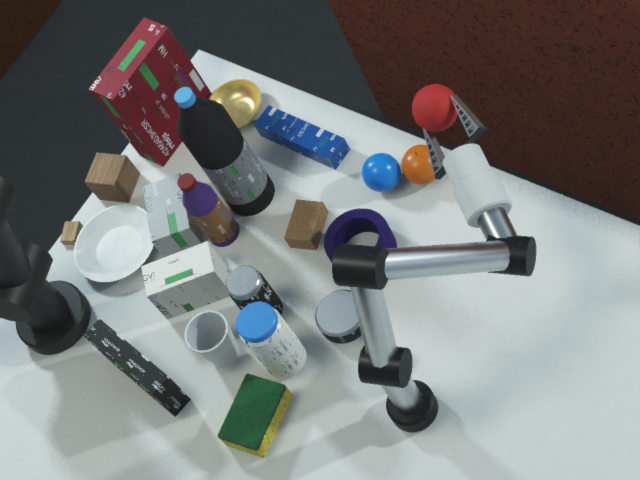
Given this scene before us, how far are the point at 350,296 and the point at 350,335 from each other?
0.066m

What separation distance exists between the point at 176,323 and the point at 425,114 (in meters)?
0.584

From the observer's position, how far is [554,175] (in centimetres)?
310.7

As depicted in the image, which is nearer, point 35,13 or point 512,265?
point 512,265

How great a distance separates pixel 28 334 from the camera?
2471 millimetres

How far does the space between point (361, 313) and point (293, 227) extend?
45.6cm

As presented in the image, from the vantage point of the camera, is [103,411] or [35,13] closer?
[103,411]

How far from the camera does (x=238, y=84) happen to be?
2618 millimetres

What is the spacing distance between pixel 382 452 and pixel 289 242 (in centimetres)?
41.8

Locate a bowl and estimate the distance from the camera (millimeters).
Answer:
(239,100), 2622 millimeters

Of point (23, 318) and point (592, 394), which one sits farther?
point (23, 318)

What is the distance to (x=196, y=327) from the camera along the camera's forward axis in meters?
2.332

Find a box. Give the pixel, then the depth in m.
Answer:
[186,280], 2.355 m

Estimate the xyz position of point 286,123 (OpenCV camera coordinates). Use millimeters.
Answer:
(-59, -206, 2517)

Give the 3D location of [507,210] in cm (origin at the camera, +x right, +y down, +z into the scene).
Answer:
(28.0, -4.4, 212.7)

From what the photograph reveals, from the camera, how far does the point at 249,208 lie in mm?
2470

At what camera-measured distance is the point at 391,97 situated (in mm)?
3261

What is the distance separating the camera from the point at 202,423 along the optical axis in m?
2.316

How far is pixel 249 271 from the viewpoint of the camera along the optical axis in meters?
2.293
